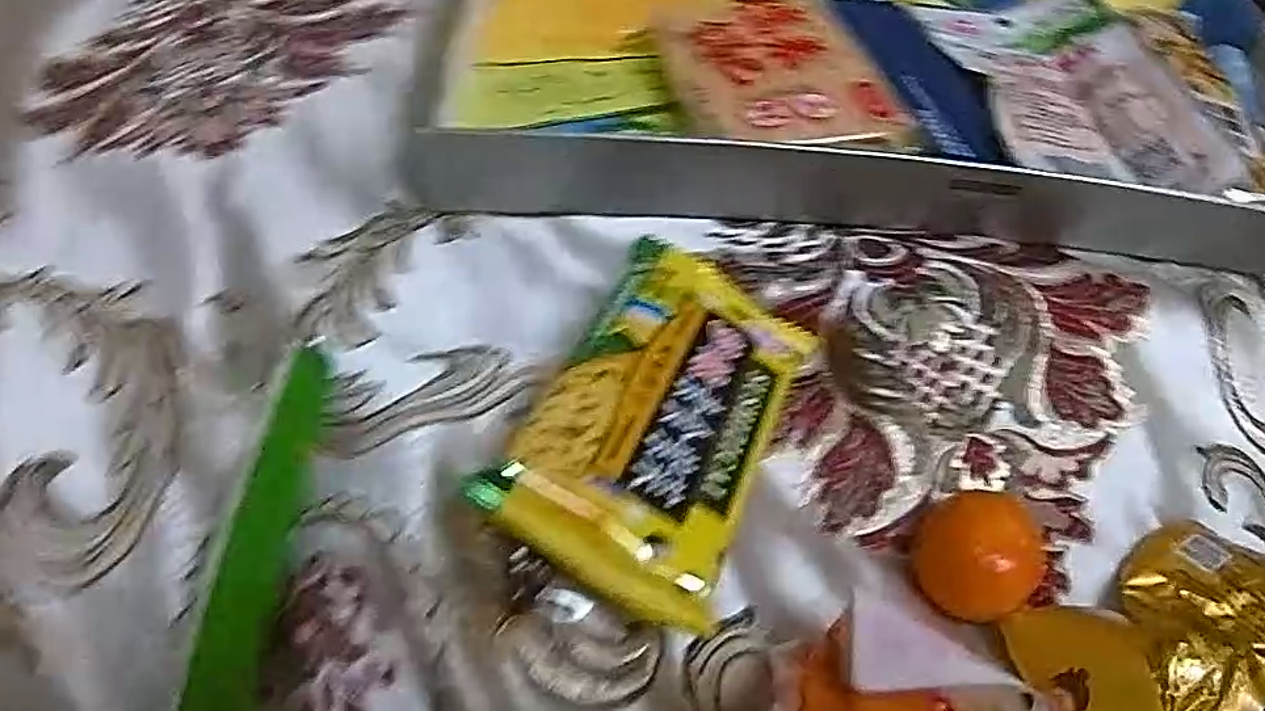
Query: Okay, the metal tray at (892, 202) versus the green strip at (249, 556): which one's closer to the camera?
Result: the green strip
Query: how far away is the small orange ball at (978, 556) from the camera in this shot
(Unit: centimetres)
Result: about 24.2 cm
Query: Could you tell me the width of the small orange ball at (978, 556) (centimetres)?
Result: about 3.6 cm
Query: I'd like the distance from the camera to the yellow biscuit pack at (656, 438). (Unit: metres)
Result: about 0.219 m
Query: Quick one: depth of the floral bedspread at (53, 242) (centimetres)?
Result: about 26.0 cm
